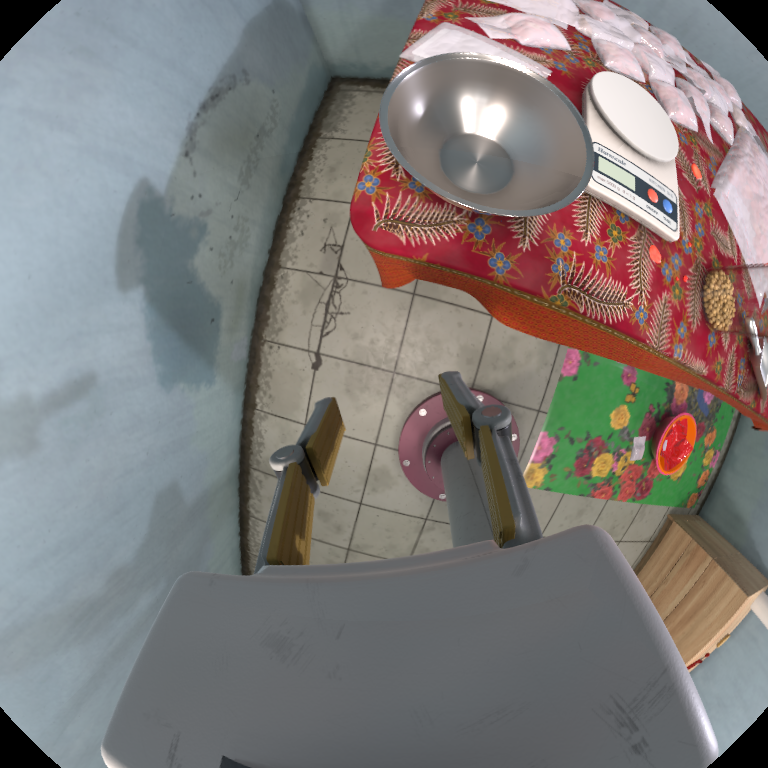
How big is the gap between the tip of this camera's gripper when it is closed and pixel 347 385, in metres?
0.992

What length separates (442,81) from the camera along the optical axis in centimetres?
19.7

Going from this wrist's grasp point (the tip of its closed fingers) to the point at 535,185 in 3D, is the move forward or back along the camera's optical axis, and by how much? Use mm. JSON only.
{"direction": "forward", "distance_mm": 71}

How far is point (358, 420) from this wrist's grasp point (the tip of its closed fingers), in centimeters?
101.9

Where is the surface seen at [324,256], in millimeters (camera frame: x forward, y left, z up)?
(1059, 225, 482)

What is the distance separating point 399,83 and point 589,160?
0.188 meters

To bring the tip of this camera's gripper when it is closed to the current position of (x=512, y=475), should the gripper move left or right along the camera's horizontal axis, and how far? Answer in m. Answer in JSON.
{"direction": "right", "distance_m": 0.040}

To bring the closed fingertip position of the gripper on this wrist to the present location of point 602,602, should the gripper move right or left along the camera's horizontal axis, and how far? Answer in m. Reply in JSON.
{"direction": "right", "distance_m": 0.029}

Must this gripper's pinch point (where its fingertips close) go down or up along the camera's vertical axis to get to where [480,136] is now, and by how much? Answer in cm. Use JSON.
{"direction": "up", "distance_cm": 30.4}

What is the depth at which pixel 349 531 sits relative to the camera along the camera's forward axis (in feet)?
4.258

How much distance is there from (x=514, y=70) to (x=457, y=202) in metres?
0.192

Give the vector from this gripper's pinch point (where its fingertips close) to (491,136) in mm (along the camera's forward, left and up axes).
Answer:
(80, -120, 304)

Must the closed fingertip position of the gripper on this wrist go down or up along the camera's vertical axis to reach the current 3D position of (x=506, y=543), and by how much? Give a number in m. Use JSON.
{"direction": "down", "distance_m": 0.025}

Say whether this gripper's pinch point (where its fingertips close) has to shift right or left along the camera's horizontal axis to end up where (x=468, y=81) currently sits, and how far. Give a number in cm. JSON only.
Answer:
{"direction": "right", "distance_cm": 8.6}

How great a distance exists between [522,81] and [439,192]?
18.9 cm

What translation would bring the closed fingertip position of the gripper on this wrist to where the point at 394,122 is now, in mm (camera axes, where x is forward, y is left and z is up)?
(37, -6, 263)

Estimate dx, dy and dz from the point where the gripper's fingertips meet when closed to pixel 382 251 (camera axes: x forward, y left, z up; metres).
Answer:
(0.130, 0.005, 0.159)

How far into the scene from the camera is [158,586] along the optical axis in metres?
0.684

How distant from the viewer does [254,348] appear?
1.161 meters

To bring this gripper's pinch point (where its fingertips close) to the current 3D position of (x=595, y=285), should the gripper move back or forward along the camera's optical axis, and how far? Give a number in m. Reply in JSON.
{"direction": "forward", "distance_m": 0.107}
